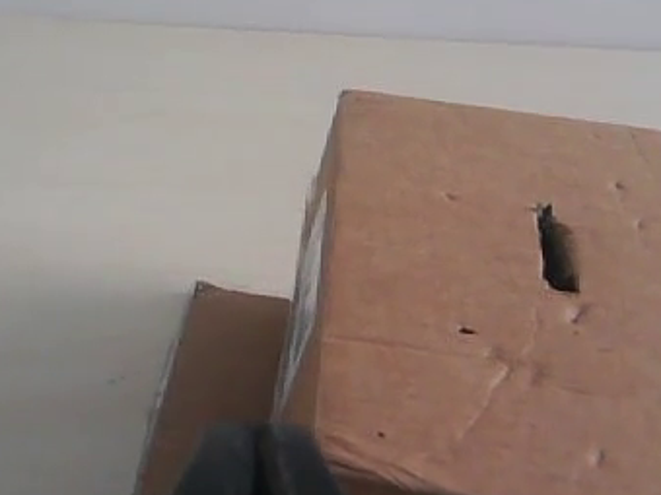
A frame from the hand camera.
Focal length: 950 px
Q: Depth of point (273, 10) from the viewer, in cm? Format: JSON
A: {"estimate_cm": 66}
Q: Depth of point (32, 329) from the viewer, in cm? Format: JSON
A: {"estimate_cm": 39}
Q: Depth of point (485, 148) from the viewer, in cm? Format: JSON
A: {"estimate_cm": 34}
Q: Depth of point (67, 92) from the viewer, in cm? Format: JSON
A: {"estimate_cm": 56}
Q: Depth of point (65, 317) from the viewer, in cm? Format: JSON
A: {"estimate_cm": 40}
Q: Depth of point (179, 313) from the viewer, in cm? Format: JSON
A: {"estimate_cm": 41}
